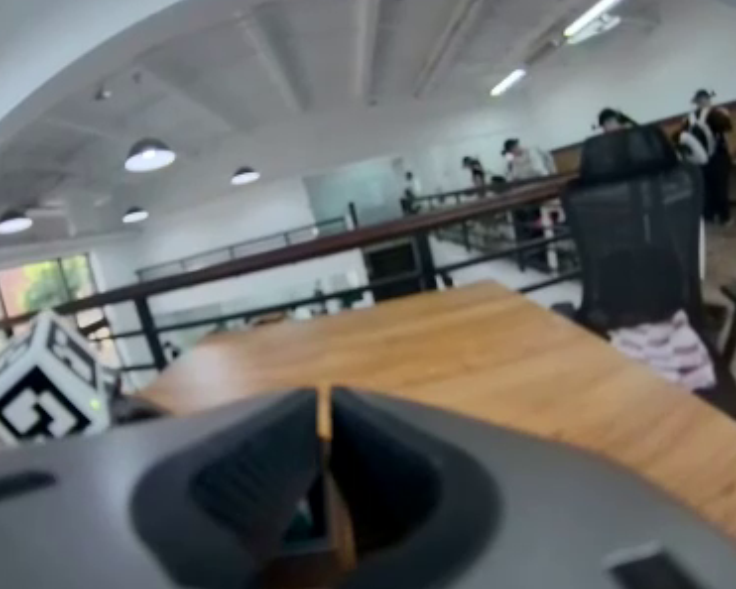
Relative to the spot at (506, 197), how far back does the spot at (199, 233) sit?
About 490 centimeters further away.

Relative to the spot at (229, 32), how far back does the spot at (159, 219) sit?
About 324 centimeters further away.

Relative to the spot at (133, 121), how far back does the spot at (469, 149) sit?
About 224 centimeters further away.

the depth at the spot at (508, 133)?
Depth: 568 centimeters.

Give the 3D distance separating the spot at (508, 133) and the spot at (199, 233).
Approximately 730 centimeters.

